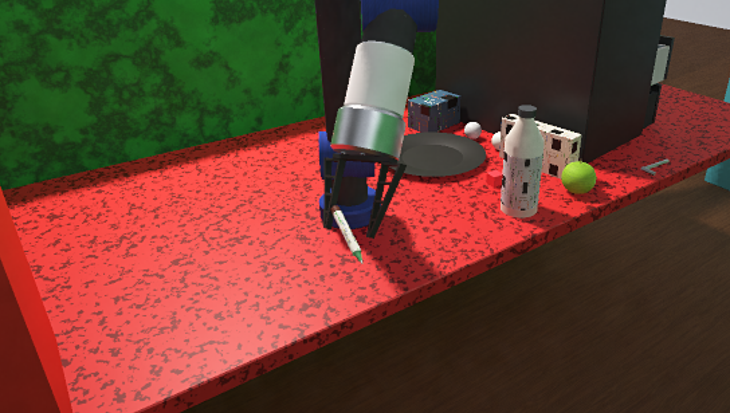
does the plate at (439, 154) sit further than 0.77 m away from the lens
yes
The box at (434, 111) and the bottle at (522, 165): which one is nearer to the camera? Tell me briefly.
The bottle, it seems.
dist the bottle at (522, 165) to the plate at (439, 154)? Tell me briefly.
Estimated: 0.31 m.
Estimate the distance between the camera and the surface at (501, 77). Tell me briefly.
Estimated at 1.27 m.
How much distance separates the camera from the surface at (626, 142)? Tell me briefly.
Estimated at 1.27 m.
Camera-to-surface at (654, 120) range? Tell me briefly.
Roughly 1.35 m from the viewpoint.
